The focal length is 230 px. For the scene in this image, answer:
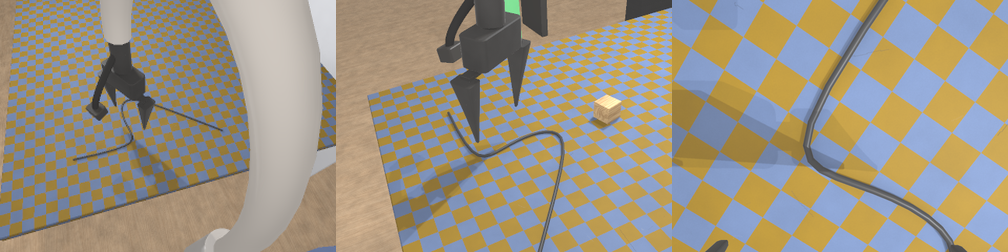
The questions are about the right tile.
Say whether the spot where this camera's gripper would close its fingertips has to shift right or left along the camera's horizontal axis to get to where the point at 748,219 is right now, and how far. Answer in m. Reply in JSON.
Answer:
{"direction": "left", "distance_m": 0.074}

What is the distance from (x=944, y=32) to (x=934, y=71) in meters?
0.03

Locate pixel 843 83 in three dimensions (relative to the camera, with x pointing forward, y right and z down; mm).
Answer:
(168, 3, -31)

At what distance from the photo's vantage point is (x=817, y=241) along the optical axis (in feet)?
0.61

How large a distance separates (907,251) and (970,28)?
0.583 ft

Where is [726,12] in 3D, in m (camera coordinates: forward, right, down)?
(0.162, -0.080, -0.080)

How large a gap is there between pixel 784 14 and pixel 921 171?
0.15 m

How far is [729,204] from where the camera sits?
7.19 inches

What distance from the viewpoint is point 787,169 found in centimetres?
17.8

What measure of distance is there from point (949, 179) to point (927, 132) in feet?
0.14

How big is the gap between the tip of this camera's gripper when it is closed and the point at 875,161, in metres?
0.08

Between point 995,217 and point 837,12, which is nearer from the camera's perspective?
point 837,12

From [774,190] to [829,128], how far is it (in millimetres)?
66

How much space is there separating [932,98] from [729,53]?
6.01 inches

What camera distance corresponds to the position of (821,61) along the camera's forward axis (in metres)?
0.17

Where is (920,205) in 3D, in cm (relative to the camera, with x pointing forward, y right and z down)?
(18.1, 6.4, 6.3)

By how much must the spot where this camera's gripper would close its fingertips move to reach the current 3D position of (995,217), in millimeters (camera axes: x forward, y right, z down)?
(70, 124, 15)

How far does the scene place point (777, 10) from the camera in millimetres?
162

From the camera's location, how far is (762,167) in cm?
17.8

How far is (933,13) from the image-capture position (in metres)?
0.16

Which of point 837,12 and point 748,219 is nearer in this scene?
point 837,12

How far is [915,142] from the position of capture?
17.4cm

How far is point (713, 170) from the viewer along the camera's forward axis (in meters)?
0.18
